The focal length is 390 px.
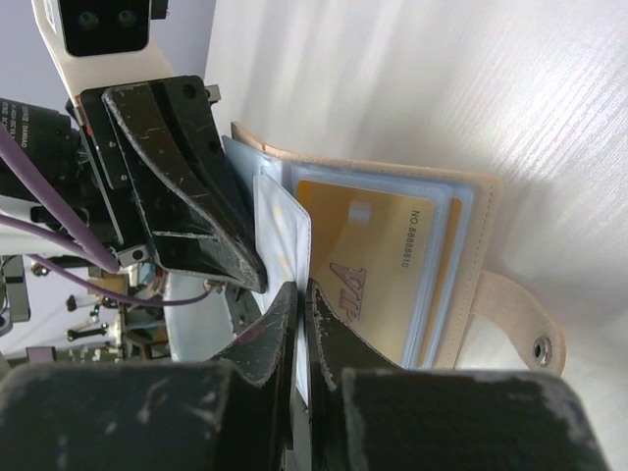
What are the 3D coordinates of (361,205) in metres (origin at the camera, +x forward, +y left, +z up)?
(0.152, -0.019, 0.013)

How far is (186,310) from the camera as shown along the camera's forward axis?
2.422 ft

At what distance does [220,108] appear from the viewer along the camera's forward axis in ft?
1.75

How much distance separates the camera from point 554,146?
0.462 feet

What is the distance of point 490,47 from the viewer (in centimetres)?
16.3

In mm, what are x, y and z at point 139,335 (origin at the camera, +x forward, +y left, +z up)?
(3393, 1546, -855)

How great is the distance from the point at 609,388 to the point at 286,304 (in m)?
0.11

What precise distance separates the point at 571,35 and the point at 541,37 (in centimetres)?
1.1

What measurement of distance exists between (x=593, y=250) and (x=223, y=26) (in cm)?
52.5

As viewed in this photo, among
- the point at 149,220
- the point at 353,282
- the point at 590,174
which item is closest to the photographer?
the point at 590,174

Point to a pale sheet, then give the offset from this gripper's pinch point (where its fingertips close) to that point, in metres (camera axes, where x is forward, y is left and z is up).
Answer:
(283, 231), offset (0.000, 0.008, 0.023)

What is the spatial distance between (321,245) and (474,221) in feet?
0.20

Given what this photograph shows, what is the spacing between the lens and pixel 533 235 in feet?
0.48

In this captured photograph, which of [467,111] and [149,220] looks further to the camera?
[149,220]

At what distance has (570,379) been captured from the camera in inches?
5.31

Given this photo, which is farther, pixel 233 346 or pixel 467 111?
pixel 467 111

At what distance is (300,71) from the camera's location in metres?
0.32

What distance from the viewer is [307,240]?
127mm
